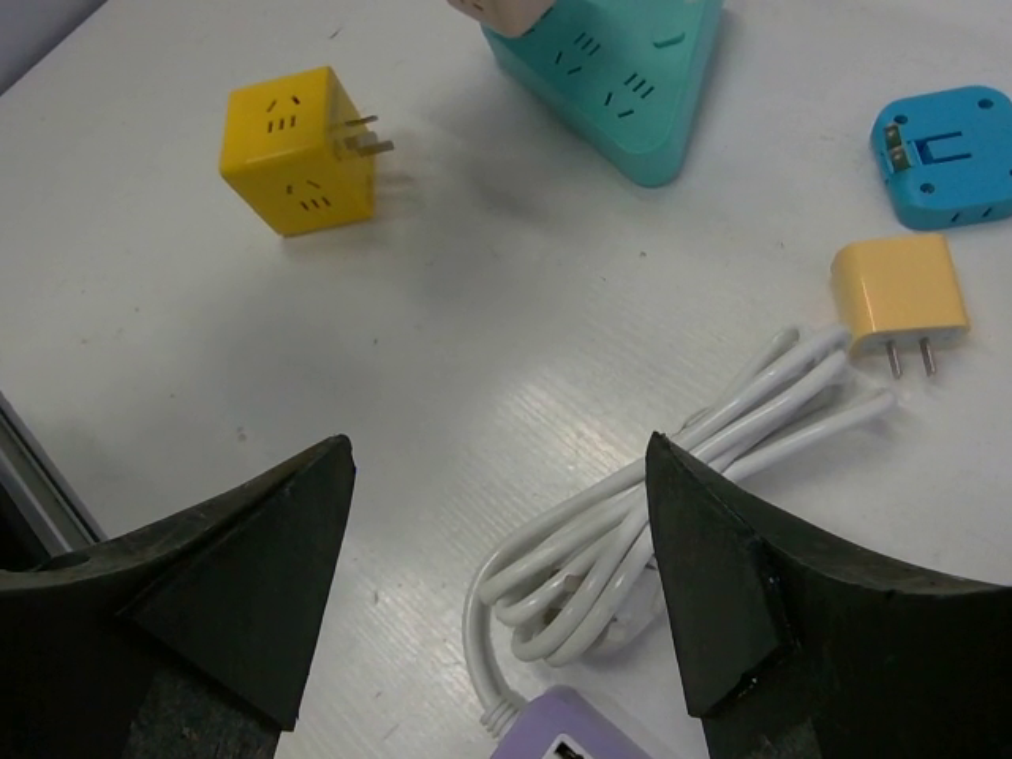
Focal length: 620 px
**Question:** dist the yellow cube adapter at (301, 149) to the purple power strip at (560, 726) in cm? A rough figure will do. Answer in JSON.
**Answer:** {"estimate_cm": 28}

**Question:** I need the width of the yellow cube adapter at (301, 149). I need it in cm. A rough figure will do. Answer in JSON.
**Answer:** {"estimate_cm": 8}

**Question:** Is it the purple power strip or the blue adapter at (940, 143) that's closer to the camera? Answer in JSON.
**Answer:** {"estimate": "purple power strip"}

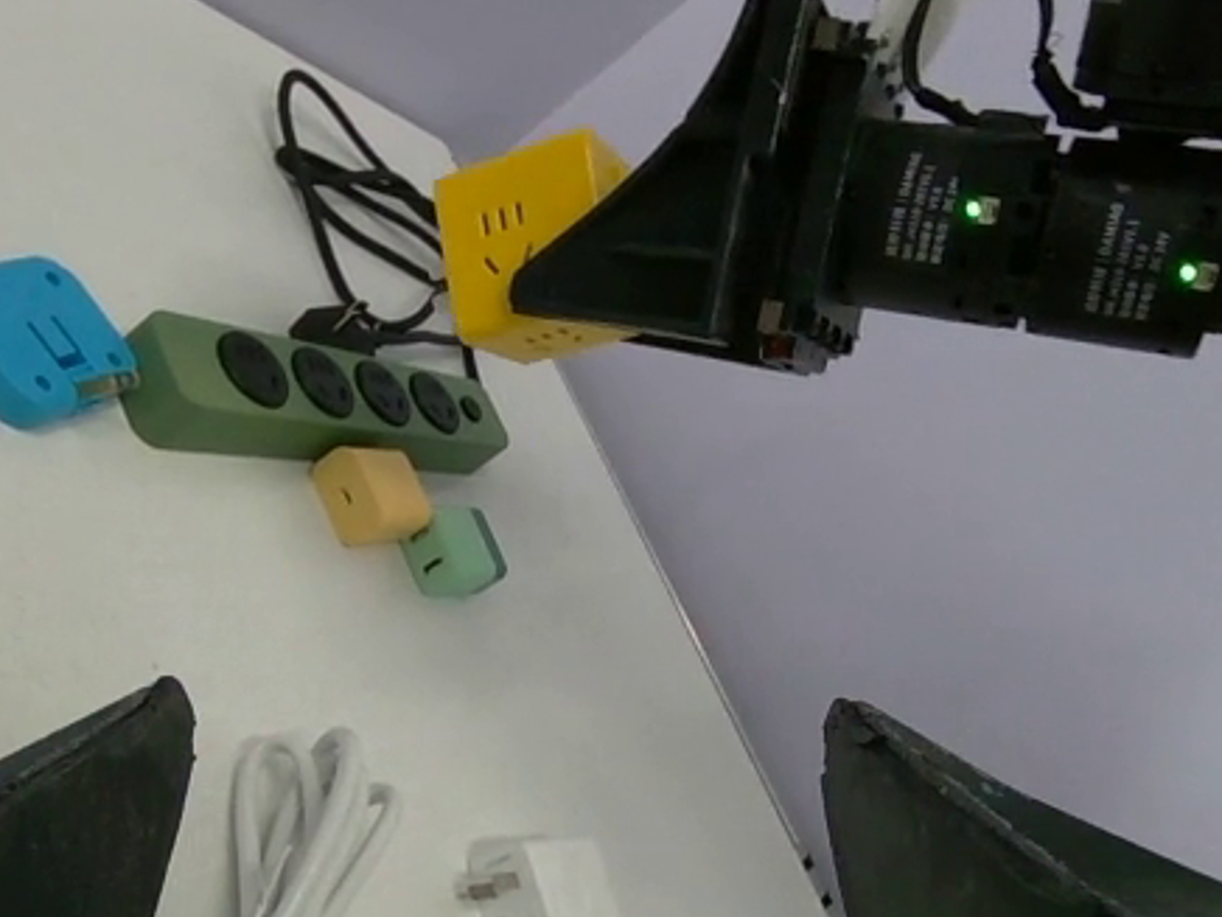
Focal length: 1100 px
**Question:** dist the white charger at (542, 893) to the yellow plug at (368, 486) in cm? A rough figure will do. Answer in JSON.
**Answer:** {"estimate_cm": 19}

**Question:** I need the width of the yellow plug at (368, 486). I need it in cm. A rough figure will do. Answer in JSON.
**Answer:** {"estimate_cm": 5}

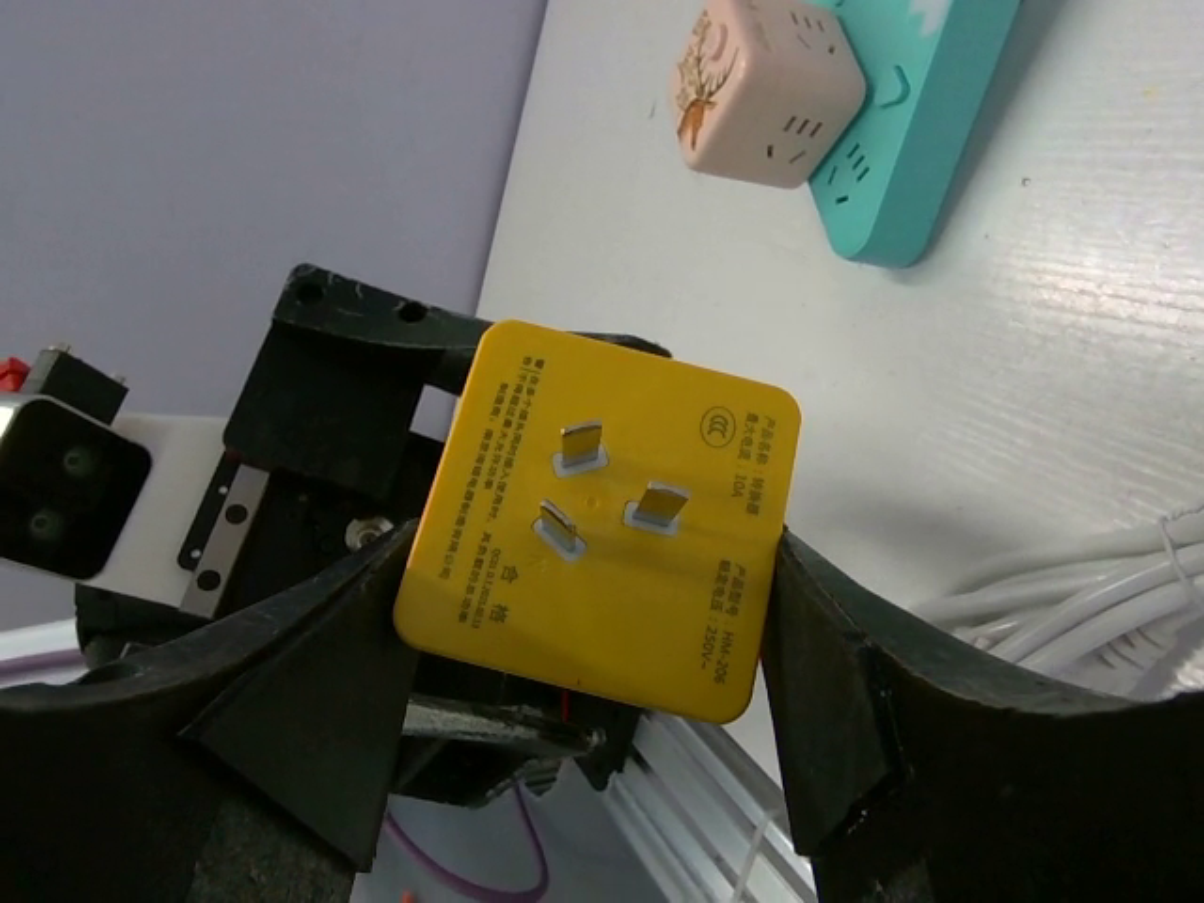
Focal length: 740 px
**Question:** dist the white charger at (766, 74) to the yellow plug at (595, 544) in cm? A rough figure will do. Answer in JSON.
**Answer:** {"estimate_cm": 22}

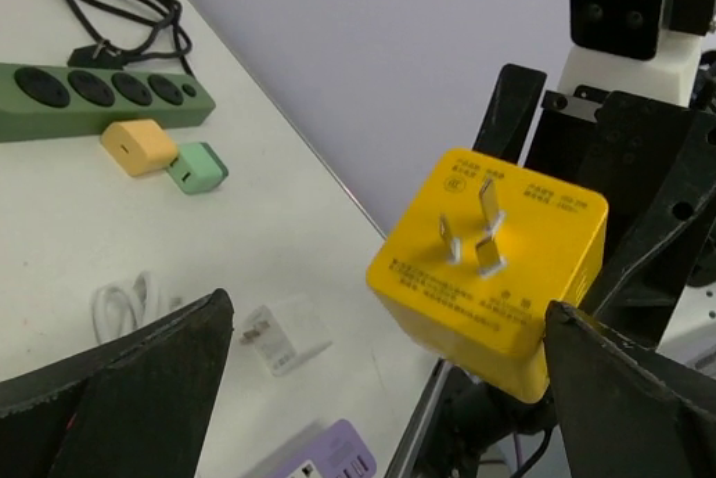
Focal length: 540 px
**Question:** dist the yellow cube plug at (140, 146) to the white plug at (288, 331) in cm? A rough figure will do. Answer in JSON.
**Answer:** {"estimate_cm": 19}

